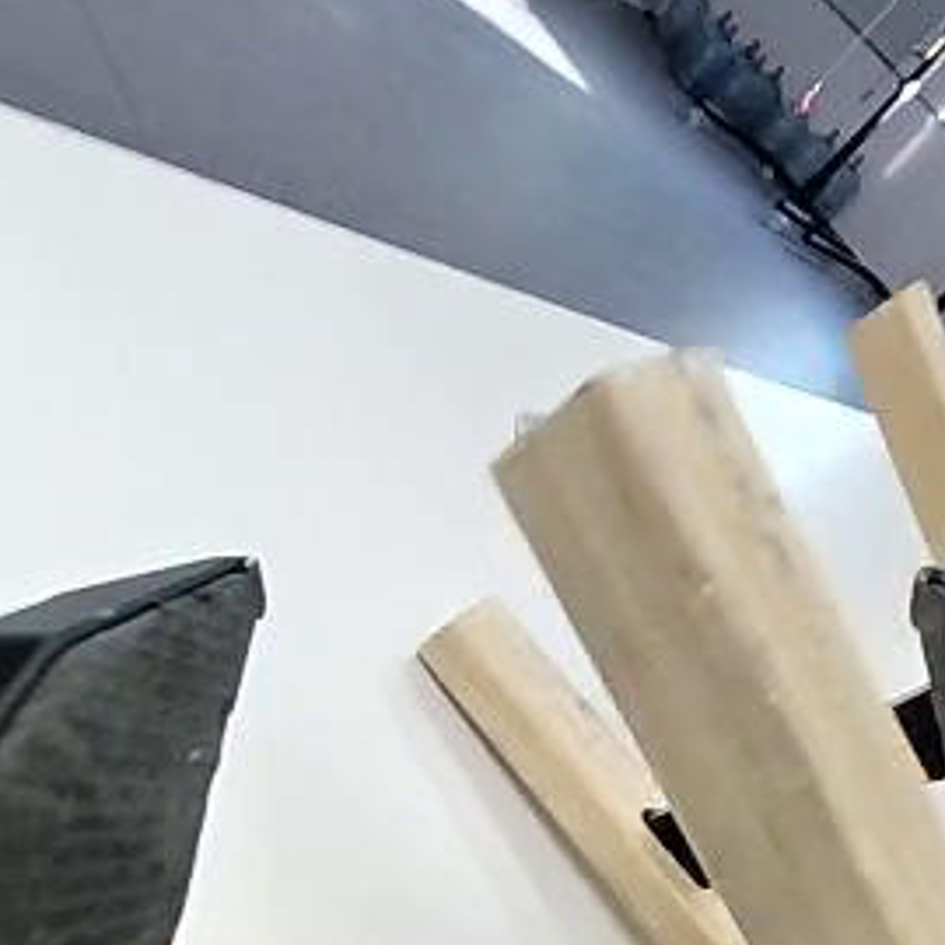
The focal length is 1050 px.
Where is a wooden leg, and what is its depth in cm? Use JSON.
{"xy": [649, 505], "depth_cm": 10.5}
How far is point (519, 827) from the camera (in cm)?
34.4
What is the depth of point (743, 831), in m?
0.114
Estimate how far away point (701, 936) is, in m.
0.335
